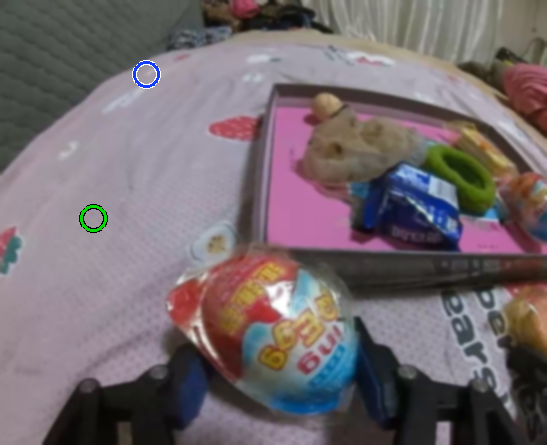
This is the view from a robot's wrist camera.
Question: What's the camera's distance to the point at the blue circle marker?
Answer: 43.4 cm

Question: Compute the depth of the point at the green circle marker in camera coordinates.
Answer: 15.9 cm

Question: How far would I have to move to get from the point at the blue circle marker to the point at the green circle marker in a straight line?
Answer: 43.7 cm

